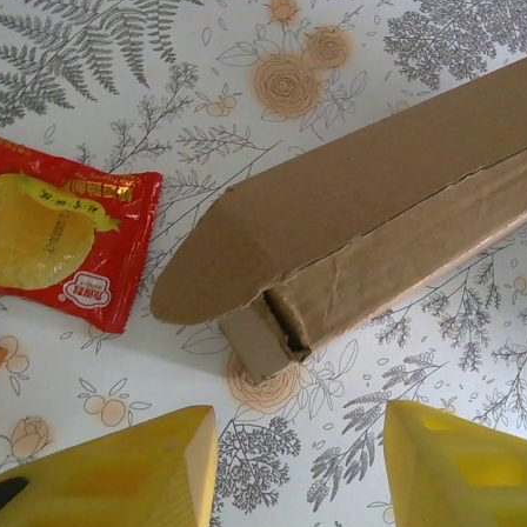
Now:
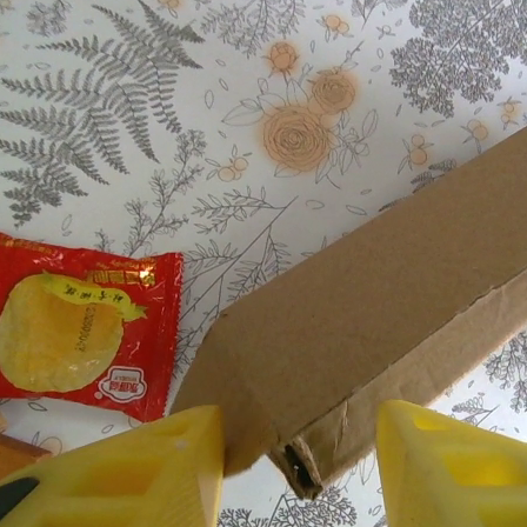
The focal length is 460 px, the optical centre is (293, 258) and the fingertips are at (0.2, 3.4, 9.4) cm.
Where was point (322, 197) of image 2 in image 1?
[305, 145]
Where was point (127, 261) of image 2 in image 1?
[106, 175]
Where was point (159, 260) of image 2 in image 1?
[138, 178]
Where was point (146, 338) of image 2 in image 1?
[116, 250]
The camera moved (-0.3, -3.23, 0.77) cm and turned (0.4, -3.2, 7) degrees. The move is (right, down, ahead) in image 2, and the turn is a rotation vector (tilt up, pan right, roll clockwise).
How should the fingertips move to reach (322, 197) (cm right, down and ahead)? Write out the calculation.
Match in image 1: (305, 145)
Lens distortion: small
Without the rotation = (305, 145) rotated by (-0.4, 3.2, -7) degrees = (317, 146)
Shift in y = 146 - 197 = -51 px
Pixels from centre = 146 - 258 = -112 px
Depth = (focal length · move down - pixels from centre · move ahead) / shift = (460 · (-3.23) - (-112) · 0.77) / (-51) = (-1485.8 - (-86.24)) / (-51) = -1399.56 / (-51) = 27.4 cm
Right of the camera = (x - centre x) · depth / focal length = (322 - 293) · 27.4 / 460 = 1.7 cm
Down from the camera = (y - centre y) · depth / focal length = (197 - 258) · 27.4 / 460 = -3.6 cm
From the fingertips = (right, down, depth) - fingertips = (1.7, -3.6, 27.4) - (0.2, 3.4, 9.4) = (1.5, -7.0, 18.0) cm
If I closed now, would that point be between the fingertips? no
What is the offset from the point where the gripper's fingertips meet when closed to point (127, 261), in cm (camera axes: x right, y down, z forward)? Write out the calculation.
Match in image 1: (106, 175)
Lens distortion: small
Without the rotation = (106, 175) rotated by (-0.4, 3.2, -7) degrees = (127, 201)
Shift in y = 201 - 261 = -60 px
Pixels from centre = 201 - 258 = -57 px
Depth = (focal length · move down - pixels from centre · move ahead) / shift = (460 · (-3.23) - (-57) · 0.77) / (-60) = (-1485.8 - (-43.89)) / (-60) = -1441.91 / (-60) = 24.0 cm
Right of the camera = (x - centre x) · depth / focal length = (127 - 293) · 24.0 / 460 = -8.7 cm
Down from the camera = (y - centre y) · depth / focal length = (261 - 258) · 24.0 / 460 = 0.2 cm
From the fingertips = (right, down, depth) - fingertips = (-8.7, 0.2, 24.0) - (0.2, 3.4, 9.4) = (-8.9, -3.2, 14.6) cm
If I closed now, would that point be between the fingertips? no
